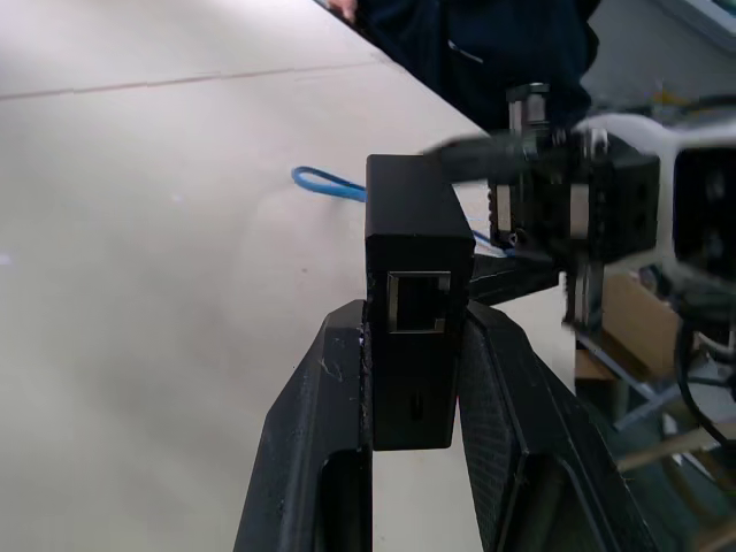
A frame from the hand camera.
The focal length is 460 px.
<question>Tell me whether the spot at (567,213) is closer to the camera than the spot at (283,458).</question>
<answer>no</answer>
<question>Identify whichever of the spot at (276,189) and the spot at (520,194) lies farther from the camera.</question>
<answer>the spot at (276,189)</answer>
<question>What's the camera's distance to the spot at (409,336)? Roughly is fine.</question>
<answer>91 mm</answer>
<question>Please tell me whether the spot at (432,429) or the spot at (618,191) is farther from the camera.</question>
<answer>the spot at (618,191)</answer>
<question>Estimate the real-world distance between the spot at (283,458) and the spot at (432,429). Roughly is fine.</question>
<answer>47 mm</answer>
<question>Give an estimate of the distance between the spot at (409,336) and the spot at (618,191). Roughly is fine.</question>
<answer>99 mm</answer>
